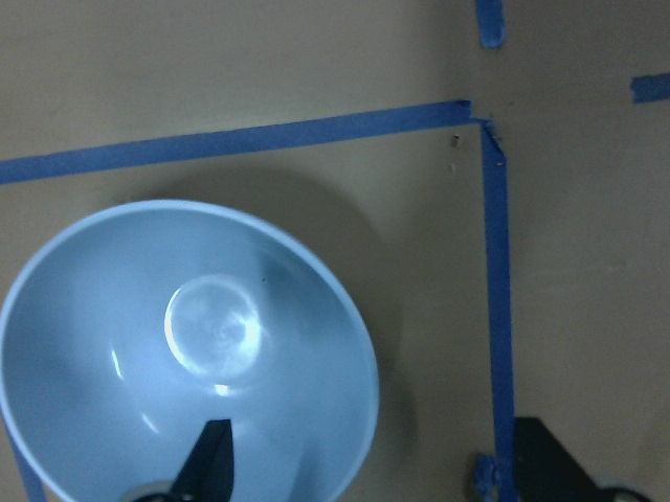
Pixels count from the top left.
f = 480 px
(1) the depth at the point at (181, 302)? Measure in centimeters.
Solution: 21.3 centimeters
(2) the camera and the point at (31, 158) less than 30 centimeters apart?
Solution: yes
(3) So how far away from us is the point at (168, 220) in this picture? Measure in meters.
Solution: 0.177 meters
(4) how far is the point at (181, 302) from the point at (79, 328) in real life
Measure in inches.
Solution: 1.6 inches
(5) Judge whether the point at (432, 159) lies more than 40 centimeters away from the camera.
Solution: no
